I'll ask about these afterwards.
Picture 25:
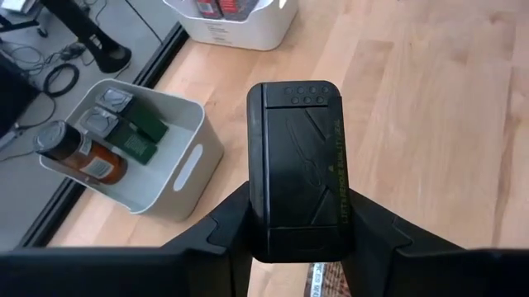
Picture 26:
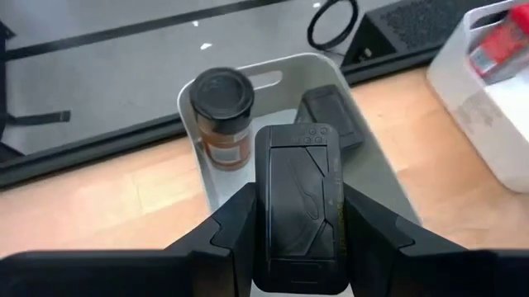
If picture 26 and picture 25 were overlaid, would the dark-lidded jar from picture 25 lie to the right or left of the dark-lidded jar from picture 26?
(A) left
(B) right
(A)
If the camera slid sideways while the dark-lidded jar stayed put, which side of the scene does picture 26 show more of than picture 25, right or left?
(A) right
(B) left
(B)
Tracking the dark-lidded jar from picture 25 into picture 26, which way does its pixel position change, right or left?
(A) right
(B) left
(A)
